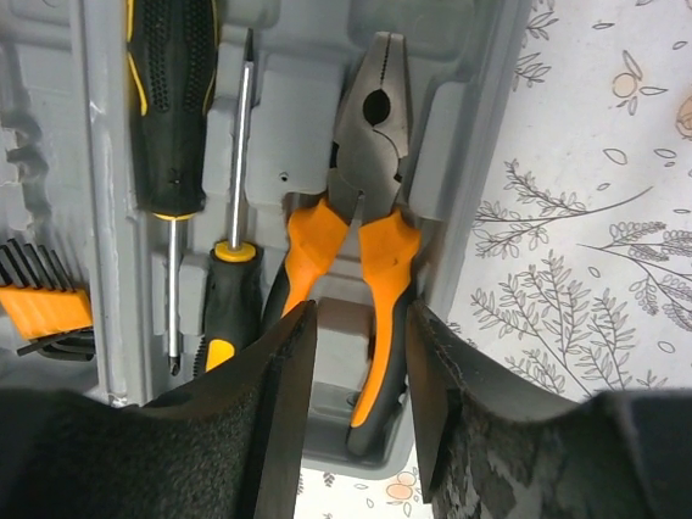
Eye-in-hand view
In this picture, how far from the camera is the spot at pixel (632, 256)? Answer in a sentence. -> The spot at pixel (632, 256) appears at a camera distance of 7 inches.
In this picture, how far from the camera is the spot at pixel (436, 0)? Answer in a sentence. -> The spot at pixel (436, 0) appears at a camera distance of 6 inches.
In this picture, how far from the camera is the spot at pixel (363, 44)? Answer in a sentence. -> The spot at pixel (363, 44) appears at a camera distance of 6 inches.
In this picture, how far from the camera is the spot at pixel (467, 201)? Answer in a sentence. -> The spot at pixel (467, 201) appears at a camera distance of 6 inches.
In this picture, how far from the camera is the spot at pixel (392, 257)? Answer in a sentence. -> The spot at pixel (392, 257) appears at a camera distance of 6 inches.
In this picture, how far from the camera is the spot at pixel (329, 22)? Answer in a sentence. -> The spot at pixel (329, 22) appears at a camera distance of 6 inches.
